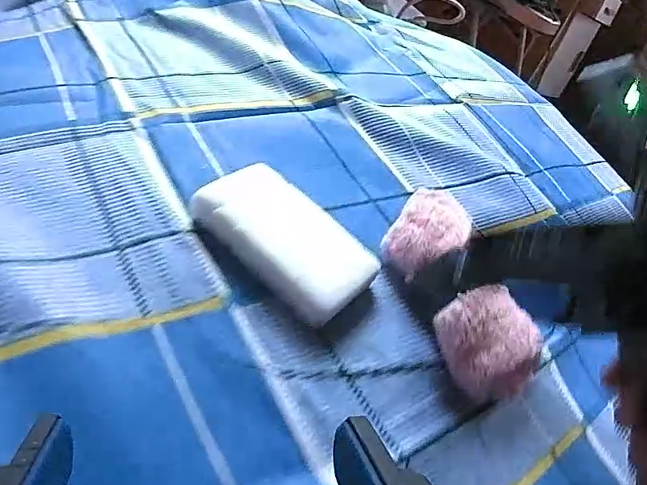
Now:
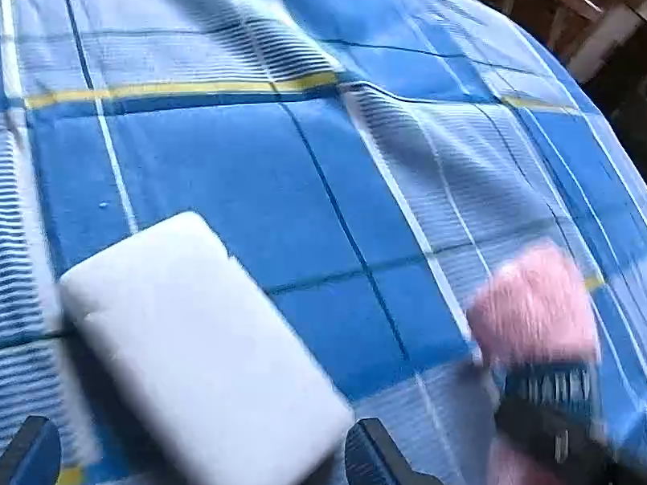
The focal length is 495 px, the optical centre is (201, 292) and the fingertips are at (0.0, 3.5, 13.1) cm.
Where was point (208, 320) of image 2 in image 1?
[285, 211]
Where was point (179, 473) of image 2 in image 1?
[282, 299]
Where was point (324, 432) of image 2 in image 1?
[365, 270]
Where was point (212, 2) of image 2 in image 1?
[241, 52]
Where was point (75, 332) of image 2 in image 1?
[202, 228]
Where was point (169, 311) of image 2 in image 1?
[262, 206]
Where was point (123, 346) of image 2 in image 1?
[238, 223]
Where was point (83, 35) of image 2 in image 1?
[162, 76]
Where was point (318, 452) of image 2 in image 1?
[363, 281]
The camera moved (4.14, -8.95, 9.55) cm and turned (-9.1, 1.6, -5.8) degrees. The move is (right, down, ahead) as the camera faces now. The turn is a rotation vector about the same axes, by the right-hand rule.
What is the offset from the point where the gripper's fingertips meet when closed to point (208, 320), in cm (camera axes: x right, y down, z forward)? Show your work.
In image 1: (285, 211)
Lens distortion: small
With the camera's turn undone = (285, 211) rotated by (9.1, -1.6, 5.8) degrees = (286, 137)
Shift in y = 137 - 320 = -183 px
Pixels from centre = 137 - 292 = -155 px
Depth = (focal length × move down - pixels from centre × move ahead) / shift = (495 × (-8.95) - (-155) × 9.55) / (-183) = (-4430.25 - (-1480.25)) / (-183) = -2950 / (-183) = 16.1 cm
Right of the camera = (x - centre x) × depth / focal length = (208 - 201) × 16.1 / 495 = 0.2 cm
Down from the camera = (y - centre y) × depth / focal length = (320 - 292) × 16.1 / 495 = 0.9 cm
From the fingertips = (right, down, depth) - fingertips = (0.2, 0.9, 16.1) - (0.0, 3.5, 13.1) = (0.2, -2.6, 3.0) cm
Between the fingers? no
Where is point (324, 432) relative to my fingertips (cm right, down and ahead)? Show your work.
In image 1: (365, 270)
Lens distortion: small
With the camera's turn undone = (365, 270) rotated by (9.1, -1.6, 5.8) degrees = (358, 207)
Shift in y = 207 - 432 = -225 px
Pixels from centre = 207 - 292 = -85 px
Depth = (focal length × move down - pixels from centre × move ahead) / shift = (495 × (-8.95) - (-85) × 9.55) / (-225) = (-4430.25 - (-811.75)) / (-225) = -3618.5 / (-225) = 16.1 cm
Right of the camera ≈ 4.2 cm
Down from the camera ≈ 4.8 cm
From the fingertips = (right, down, depth) - fingertips = (4.2, 4.8, 16.1) - (0.0, 3.5, 13.1) = (4.2, 1.3, 3.0) cm
Between the fingers? no
